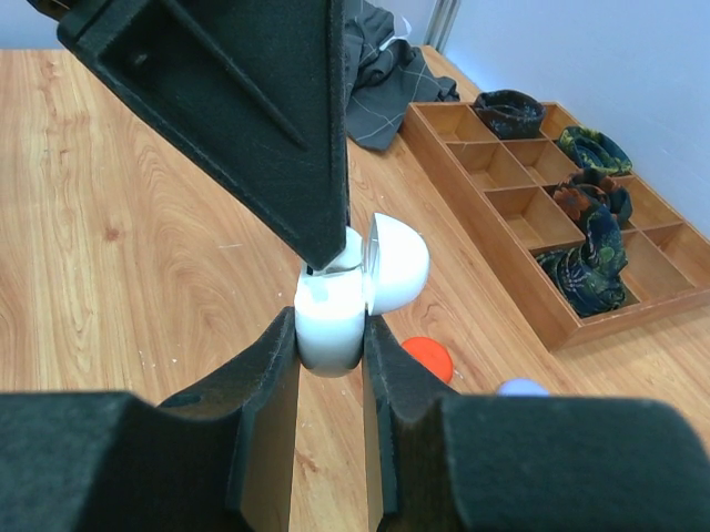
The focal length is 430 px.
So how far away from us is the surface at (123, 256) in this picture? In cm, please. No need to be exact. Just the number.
37

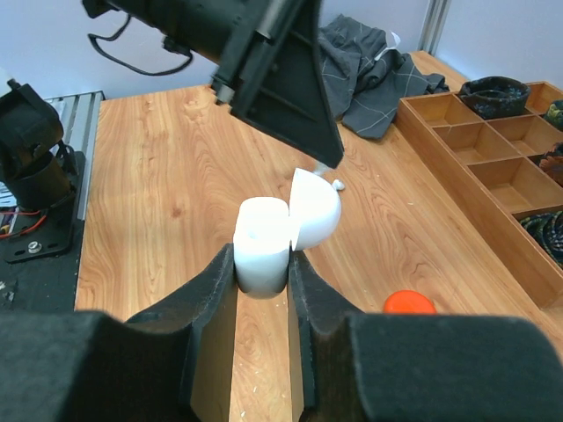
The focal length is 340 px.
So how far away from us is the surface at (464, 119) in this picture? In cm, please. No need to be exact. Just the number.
52

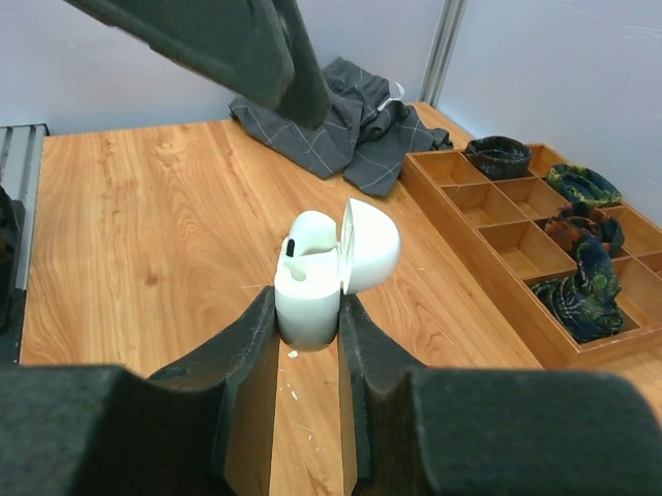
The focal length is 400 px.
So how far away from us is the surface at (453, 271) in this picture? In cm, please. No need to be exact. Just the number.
49

